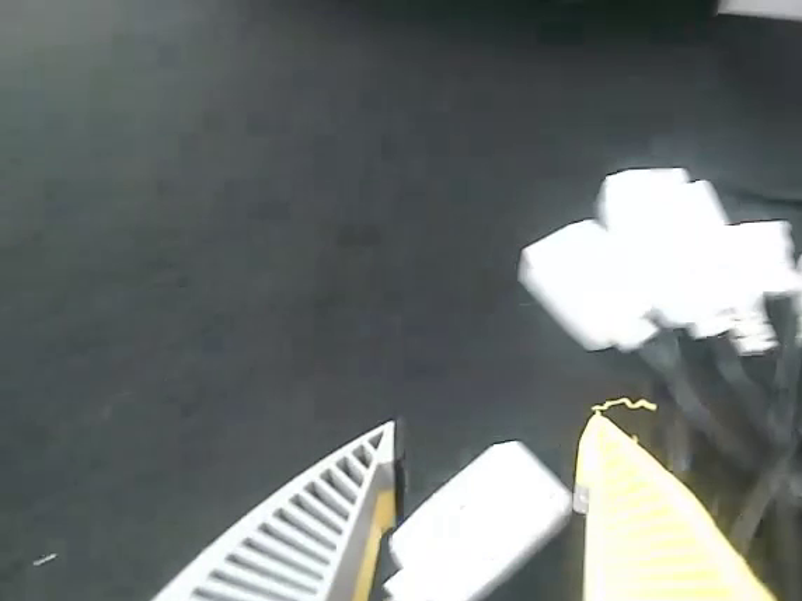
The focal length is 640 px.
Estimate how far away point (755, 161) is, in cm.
30.9
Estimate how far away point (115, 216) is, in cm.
28.7
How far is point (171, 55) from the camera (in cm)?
35.2
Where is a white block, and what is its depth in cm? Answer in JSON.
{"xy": [469, 531], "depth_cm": 19.3}
